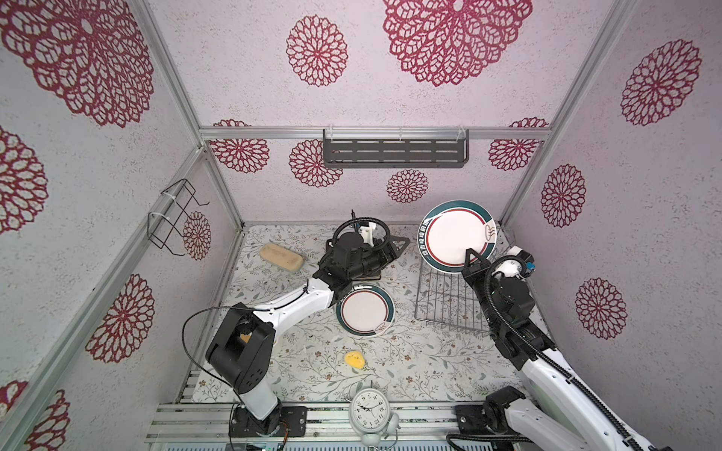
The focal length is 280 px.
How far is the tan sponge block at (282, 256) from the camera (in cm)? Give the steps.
Edges: (259, 249), (304, 264)
True span ≈ 18.8 cm
Apparent span = √((304 - 259)² + (264 - 249)²) = 47 px
Depth = focal length · true span / apparent span = 280 · 18.8 / 47 = 112.0 cm
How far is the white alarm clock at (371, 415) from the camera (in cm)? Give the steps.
Edges: (353, 427), (389, 403)
True span ≈ 11.0 cm
Apparent span = √((389 - 353)² + (427 - 403)²) = 43 px
Depth = focal length · true span / apparent span = 280 · 11.0 / 43 = 71.6 cm
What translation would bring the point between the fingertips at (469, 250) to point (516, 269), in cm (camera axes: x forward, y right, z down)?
-9.9, 6.7, 4.2
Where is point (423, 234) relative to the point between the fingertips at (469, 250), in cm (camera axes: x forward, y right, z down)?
5.2, -10.8, -4.4
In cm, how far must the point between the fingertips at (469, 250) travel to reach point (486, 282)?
18.9
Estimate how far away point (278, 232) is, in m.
1.203
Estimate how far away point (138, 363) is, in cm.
71.4
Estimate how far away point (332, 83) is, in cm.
83.9
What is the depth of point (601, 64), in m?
0.775
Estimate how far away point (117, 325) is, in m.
0.647
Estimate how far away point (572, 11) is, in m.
0.718
